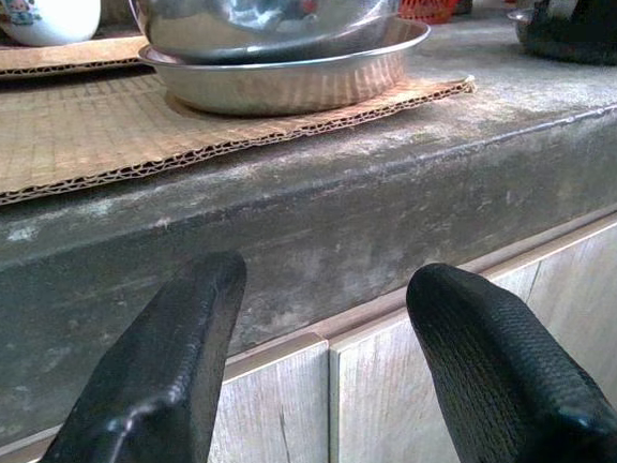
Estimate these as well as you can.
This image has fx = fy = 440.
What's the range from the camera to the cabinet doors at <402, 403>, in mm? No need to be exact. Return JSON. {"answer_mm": 279}
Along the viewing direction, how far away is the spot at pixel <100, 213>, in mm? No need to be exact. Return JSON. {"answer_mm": 151}
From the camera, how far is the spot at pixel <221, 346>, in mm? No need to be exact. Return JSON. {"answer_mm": 78}
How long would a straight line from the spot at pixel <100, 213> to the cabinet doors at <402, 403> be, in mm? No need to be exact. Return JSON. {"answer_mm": 218}
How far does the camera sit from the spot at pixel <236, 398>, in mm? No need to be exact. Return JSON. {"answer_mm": 210}
